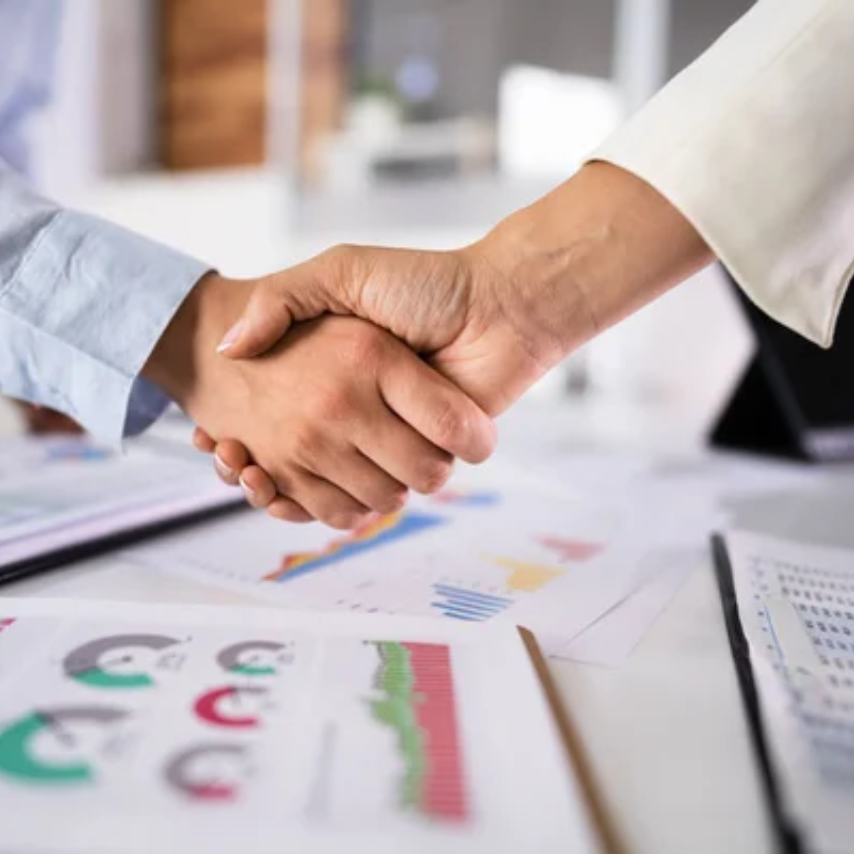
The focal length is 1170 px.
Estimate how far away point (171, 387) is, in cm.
59.3
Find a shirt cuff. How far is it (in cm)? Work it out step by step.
Location: (88, 323)
Edges: (60, 410), (120, 227)
Apparent size = √((120 − 60)² + (410 − 227)²) = 193 px
Real size ≈ 9.2 cm
Distance from the camera = focal length × real size ÷ apparent size = 1170 × 9.2 ÷ 193 = 55.8 cm
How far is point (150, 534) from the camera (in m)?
0.57
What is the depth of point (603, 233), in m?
0.53
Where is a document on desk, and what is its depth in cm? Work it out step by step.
Location: (440, 558)
Edges: (133, 558), (684, 524)
Apparent size = √((684 − 133)² + (558 − 524)²) = 552 px
Real size ≈ 25.9 cm
Distance from the camera = focal length × real size ÷ apparent size = 1170 × 25.9 ÷ 552 = 54.9 cm
